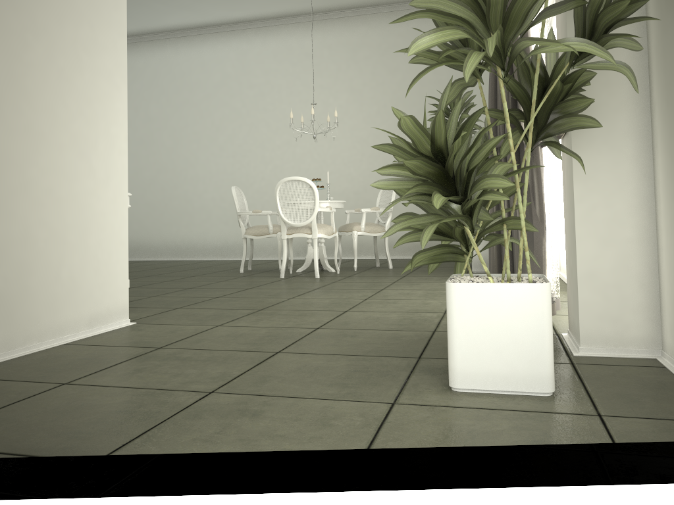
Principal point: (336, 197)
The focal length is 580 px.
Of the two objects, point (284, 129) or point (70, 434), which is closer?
point (70, 434)

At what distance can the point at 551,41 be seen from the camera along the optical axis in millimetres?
1550

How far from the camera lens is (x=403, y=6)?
359 inches

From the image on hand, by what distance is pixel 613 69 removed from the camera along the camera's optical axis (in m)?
1.92

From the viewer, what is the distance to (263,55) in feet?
32.0

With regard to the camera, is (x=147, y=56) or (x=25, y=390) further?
(x=147, y=56)

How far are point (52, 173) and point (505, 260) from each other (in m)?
2.17

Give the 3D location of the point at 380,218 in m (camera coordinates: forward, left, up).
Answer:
(7.42, -0.56, -0.27)

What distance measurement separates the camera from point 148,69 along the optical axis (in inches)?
407

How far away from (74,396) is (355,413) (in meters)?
0.96

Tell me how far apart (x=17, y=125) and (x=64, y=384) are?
1.24m

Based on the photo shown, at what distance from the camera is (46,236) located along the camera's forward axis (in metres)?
2.79

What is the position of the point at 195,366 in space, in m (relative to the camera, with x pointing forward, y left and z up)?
(2.32, 0.57, -0.67)

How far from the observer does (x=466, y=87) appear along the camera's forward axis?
2480mm

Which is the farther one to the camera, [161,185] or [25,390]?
[161,185]

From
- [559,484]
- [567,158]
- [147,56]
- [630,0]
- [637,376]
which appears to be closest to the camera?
[559,484]

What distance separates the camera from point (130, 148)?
10362 mm

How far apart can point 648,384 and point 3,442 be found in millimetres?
1943

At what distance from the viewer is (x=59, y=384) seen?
2.10 metres

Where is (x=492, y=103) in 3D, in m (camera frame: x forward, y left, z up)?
(3.07, -0.82, 0.50)

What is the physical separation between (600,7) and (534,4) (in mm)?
342

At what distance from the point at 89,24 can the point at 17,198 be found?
1.08m

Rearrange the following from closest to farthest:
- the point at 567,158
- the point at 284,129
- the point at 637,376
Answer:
the point at 637,376 < the point at 567,158 < the point at 284,129
